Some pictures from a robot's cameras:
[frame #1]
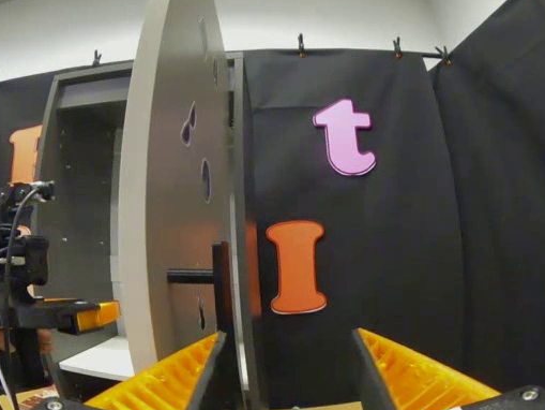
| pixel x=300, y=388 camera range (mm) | 685 |
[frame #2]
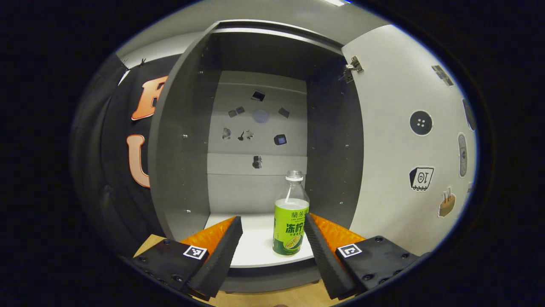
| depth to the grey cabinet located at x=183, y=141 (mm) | 218 |
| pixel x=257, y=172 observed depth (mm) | 441 |
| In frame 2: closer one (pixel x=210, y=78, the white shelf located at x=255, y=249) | white shelf located at x=255, y=249 |
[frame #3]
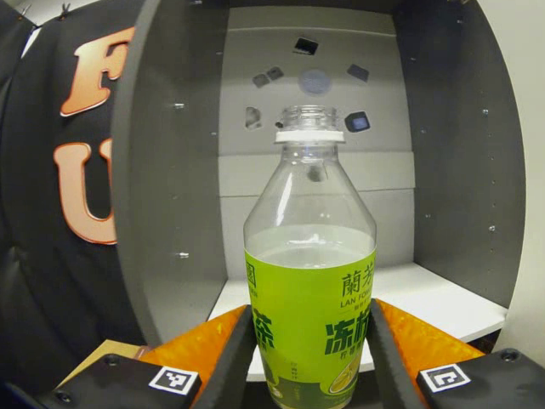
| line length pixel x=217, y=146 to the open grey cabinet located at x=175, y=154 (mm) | 187 |
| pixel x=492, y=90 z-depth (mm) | 214 |
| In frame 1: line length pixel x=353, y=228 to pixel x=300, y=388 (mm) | 437 |
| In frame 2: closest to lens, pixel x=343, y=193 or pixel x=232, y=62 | pixel x=343, y=193 |
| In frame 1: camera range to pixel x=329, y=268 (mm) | 725 |
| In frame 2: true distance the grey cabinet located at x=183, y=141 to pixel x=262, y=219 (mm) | 355 |
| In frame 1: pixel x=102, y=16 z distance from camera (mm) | 1300 |
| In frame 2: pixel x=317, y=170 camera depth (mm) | 418 |
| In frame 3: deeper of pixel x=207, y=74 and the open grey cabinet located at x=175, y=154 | pixel x=207, y=74 |
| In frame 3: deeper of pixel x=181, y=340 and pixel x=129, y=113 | pixel x=129, y=113 |
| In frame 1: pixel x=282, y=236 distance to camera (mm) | 738 |
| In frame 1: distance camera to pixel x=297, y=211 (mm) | 745 |
